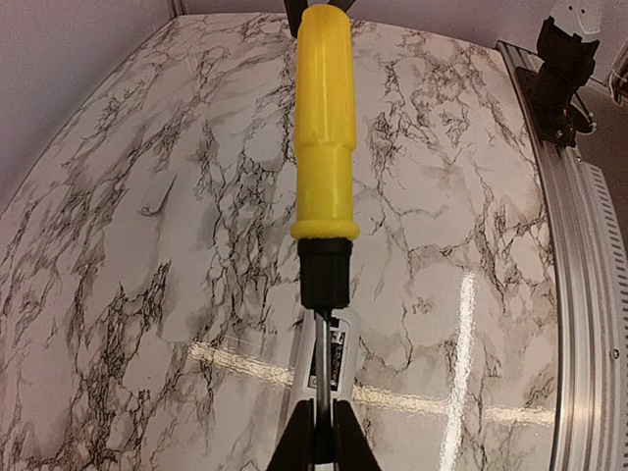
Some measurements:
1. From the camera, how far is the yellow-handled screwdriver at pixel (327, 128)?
Looks like 86 millimeters.
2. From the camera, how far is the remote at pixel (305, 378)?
Looks like 228 millimeters.
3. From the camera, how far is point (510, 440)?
Looks like 213 millimeters.
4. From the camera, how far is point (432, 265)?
Looks like 293 millimeters.
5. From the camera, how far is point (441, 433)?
Looks like 221 millimeters.
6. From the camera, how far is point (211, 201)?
Looks like 328 millimeters.
